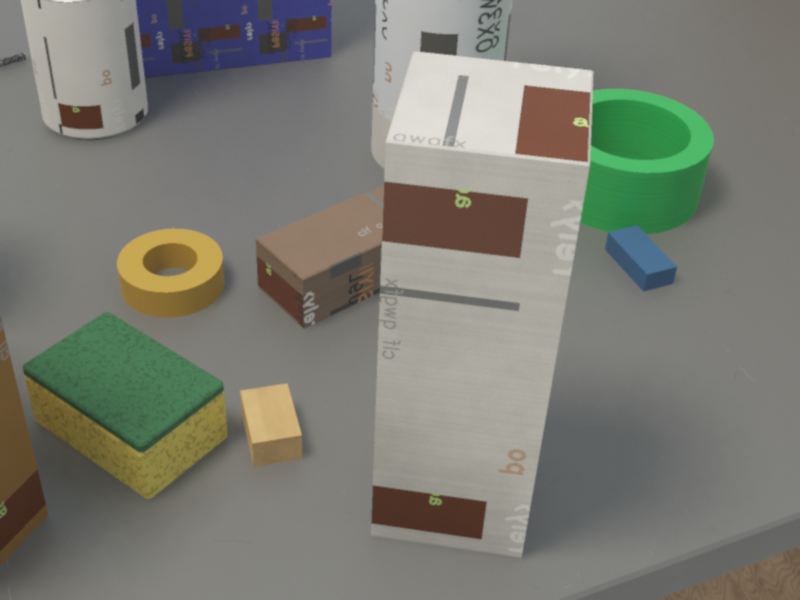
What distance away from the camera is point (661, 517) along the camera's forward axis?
0.558 metres

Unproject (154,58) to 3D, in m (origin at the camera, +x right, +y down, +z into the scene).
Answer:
(-0.185, -0.182, 0.861)

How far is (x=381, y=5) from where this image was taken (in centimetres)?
71.9

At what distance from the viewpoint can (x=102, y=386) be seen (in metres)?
0.556

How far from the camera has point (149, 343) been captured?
582 mm

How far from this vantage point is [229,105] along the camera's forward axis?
2.767 feet

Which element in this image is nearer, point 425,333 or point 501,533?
point 425,333

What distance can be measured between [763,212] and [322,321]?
1.033 feet

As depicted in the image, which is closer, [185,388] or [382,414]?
[382,414]

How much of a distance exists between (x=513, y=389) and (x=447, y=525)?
0.309 feet

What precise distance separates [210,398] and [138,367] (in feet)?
0.136

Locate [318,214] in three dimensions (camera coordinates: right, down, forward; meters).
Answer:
(-0.048, -0.051, 0.678)

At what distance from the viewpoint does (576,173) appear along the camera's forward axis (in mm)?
399

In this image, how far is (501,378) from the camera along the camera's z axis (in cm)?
46.5

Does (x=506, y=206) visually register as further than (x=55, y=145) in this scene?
No

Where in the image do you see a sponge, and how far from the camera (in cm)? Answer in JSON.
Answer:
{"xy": [127, 403], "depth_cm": 54.8}

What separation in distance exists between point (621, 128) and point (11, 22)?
503 millimetres

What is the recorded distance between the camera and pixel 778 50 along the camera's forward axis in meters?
0.948
